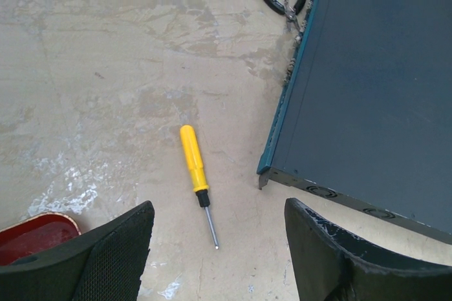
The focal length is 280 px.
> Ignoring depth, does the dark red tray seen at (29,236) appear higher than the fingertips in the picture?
no
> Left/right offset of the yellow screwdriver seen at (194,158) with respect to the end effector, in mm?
left 39 millimeters
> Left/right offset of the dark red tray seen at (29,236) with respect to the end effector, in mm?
left 201 millimeters
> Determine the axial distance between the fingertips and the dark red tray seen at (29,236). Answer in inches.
approx. 1.9 inches
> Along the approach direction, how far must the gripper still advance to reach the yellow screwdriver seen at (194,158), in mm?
approx. 135 millimeters
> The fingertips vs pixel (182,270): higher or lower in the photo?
higher
